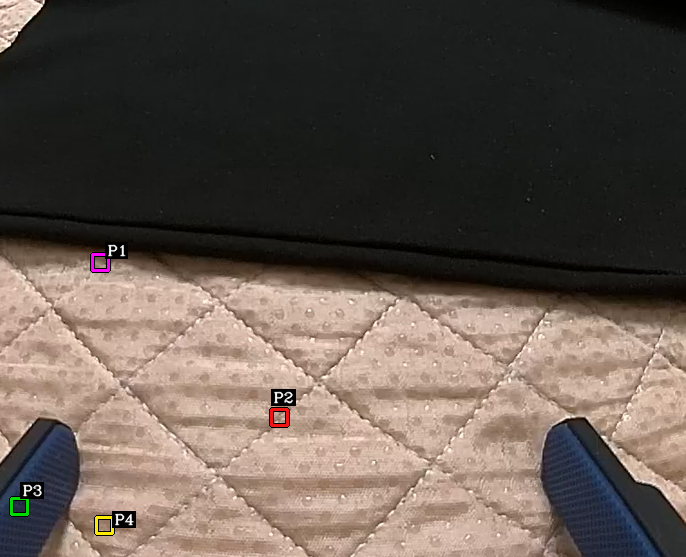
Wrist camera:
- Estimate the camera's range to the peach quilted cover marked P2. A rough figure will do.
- ~115 mm
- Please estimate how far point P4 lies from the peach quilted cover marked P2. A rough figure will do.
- ~44 mm
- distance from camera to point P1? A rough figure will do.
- ~135 mm
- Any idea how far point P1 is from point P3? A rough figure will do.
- ~72 mm
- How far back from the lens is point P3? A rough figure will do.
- ~79 mm
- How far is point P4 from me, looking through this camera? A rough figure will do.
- ~98 mm
